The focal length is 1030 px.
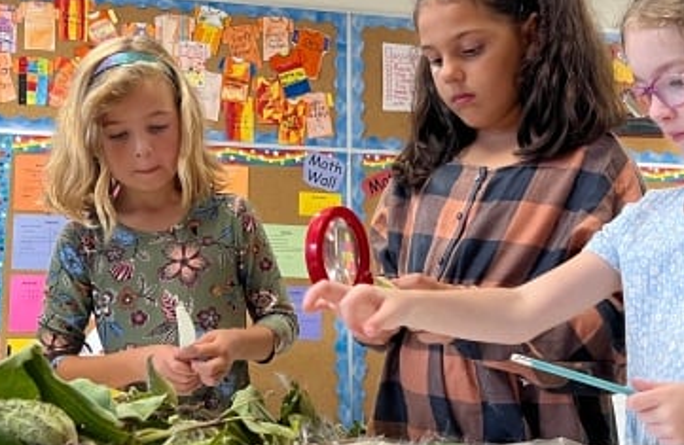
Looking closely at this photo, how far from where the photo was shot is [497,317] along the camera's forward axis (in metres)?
1.03

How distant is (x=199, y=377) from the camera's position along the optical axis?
3.73ft

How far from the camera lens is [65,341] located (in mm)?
1438

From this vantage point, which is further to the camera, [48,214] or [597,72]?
[48,214]

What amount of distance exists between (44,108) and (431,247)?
72.9 inches

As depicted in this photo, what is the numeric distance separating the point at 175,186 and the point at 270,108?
1492 millimetres

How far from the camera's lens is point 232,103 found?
299 cm

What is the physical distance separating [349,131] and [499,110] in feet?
5.89

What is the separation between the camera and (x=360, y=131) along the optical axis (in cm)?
308

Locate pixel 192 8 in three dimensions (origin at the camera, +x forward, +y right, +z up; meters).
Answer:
(3.00, -0.43, 0.61)

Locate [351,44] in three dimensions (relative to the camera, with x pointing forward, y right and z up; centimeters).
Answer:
(311, 3, 53)

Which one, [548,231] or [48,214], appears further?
[48,214]

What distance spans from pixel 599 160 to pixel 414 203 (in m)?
0.25

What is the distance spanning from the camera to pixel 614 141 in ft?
4.22

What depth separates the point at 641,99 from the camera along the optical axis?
41.3 inches

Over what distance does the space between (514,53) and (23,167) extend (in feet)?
6.17

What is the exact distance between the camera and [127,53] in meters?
1.53

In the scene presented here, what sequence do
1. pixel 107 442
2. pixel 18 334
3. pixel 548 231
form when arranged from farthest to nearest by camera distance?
pixel 18 334 > pixel 548 231 > pixel 107 442

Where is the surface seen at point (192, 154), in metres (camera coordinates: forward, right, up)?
(1.51, -0.22, 0.10)

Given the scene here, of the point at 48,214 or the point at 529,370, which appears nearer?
the point at 529,370

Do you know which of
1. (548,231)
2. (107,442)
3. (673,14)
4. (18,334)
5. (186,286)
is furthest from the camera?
(18,334)

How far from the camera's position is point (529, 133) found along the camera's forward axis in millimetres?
1257

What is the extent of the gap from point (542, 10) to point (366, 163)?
1772 mm
